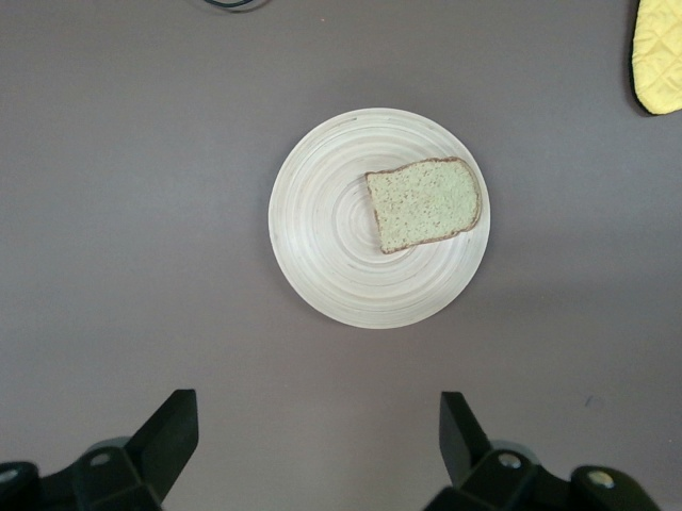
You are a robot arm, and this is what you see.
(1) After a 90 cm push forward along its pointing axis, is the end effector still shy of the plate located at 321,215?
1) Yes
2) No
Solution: 2
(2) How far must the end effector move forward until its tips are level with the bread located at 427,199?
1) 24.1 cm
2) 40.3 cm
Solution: 2
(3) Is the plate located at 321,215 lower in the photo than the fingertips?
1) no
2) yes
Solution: 1
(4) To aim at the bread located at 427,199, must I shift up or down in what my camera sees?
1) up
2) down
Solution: 1
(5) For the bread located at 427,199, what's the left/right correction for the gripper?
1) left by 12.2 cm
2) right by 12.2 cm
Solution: 2
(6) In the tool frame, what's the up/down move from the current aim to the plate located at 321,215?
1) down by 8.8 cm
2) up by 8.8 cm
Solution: 2
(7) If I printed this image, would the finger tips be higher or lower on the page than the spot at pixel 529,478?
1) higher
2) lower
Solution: 1
